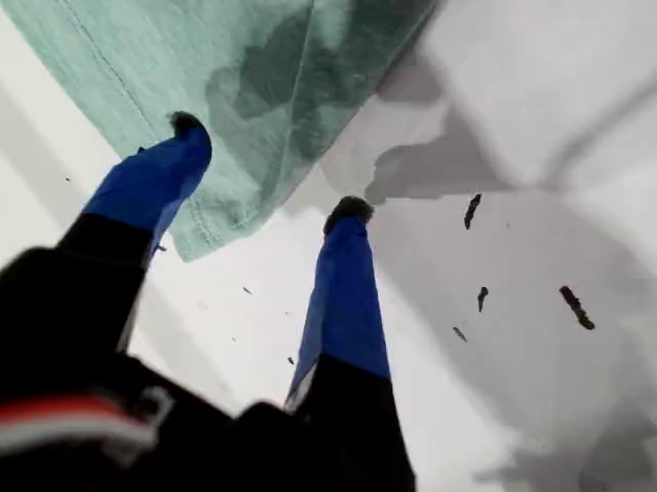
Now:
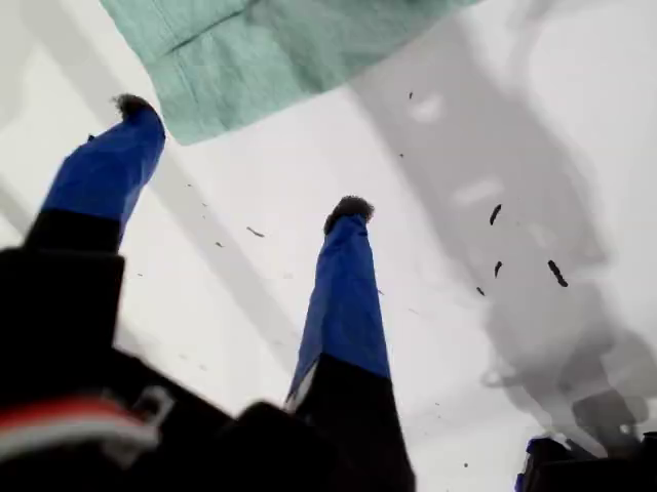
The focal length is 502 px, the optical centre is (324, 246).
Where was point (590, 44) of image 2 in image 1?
out of view
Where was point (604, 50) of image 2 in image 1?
out of view
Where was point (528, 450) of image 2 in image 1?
out of view
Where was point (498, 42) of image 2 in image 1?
out of view
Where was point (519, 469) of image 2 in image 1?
out of view
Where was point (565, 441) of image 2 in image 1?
out of view
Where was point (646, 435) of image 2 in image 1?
out of view
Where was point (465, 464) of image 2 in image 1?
out of view
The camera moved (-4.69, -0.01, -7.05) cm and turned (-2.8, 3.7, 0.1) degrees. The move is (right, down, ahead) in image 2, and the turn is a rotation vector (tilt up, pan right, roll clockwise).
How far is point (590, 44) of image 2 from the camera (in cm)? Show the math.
In image 1: out of view, so can't triangulate
Estimated depth: about 17.7 cm
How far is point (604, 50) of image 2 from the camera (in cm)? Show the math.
In image 1: out of view, so can't triangulate
Estimated depth: about 17.7 cm
